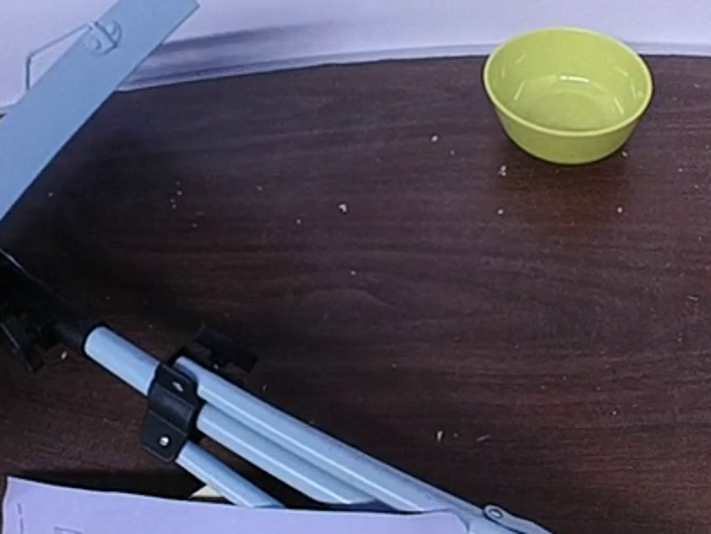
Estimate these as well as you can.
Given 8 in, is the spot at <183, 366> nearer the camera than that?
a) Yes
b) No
b
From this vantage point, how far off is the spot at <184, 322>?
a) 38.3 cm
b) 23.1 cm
a
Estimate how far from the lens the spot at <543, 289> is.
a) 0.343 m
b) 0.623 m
a
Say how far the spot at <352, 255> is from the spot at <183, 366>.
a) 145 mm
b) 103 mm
a
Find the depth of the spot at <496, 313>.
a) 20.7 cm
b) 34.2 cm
b
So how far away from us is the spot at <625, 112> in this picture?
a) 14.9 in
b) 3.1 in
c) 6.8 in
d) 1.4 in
a
